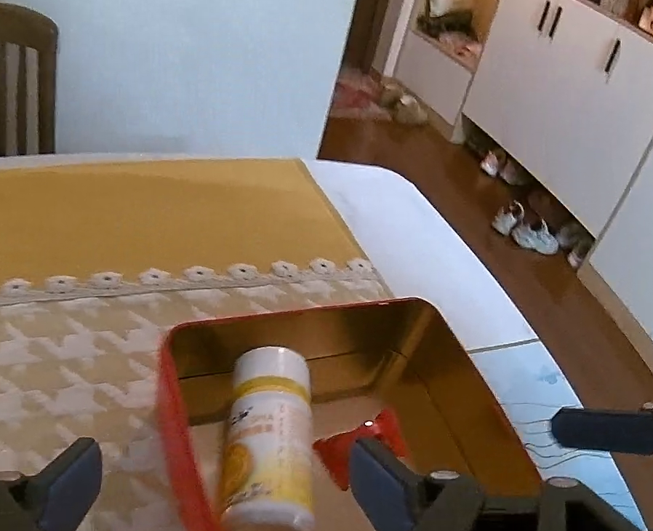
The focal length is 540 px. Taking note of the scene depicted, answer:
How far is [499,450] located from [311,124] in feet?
3.904

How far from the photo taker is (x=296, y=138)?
55.00 inches

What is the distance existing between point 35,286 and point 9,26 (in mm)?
717

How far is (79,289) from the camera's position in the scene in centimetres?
36.1

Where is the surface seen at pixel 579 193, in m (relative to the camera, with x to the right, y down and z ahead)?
(1.022, -0.300, 2.013)

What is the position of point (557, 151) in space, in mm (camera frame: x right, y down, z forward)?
(968, -479, 2088)

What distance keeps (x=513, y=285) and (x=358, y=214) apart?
149.7 centimetres

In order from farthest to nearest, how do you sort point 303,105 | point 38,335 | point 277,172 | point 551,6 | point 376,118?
point 376,118
point 551,6
point 303,105
point 277,172
point 38,335

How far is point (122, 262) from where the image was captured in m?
0.395

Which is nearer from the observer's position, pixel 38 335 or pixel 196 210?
pixel 38 335

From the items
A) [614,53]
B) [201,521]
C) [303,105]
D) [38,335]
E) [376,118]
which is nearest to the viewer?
[201,521]

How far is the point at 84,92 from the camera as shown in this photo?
106.8cm

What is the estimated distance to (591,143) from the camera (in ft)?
6.314

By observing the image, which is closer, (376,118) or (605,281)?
(605,281)

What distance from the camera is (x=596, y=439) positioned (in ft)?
0.684

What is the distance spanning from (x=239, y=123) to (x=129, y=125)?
0.886 feet

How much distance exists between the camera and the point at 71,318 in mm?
341

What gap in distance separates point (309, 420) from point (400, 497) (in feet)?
0.580

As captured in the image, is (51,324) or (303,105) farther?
(303,105)

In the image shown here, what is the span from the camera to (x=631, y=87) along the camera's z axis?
1.717 m

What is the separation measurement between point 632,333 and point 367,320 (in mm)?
1863

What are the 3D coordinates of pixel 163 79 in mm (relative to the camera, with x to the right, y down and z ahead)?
(-348, -424, 1135)

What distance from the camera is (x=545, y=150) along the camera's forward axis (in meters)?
2.146
